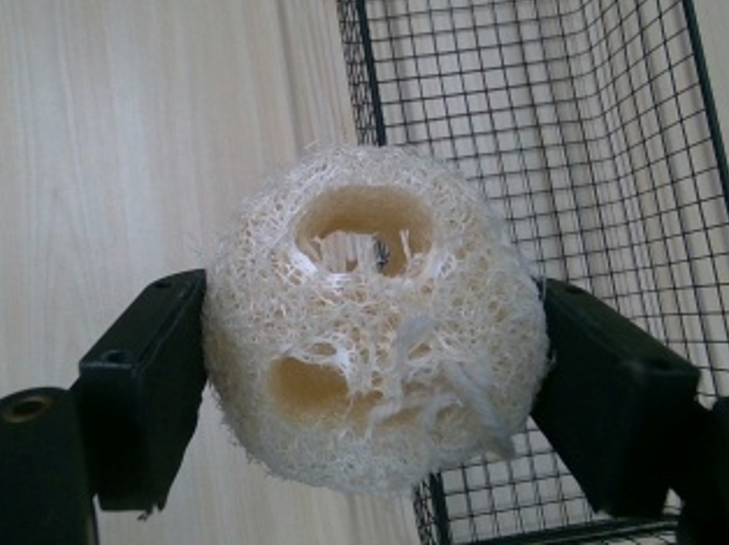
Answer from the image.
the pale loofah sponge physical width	2 inches
